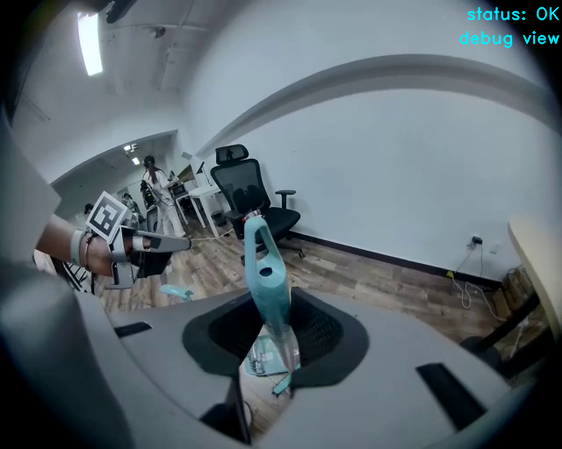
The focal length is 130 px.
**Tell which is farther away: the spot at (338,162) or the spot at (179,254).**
spot at (179,254)

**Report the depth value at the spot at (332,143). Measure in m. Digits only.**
0.887

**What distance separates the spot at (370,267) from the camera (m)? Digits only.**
1.006

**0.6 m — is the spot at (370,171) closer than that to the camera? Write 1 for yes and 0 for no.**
0

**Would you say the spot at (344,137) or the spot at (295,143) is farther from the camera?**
spot at (295,143)

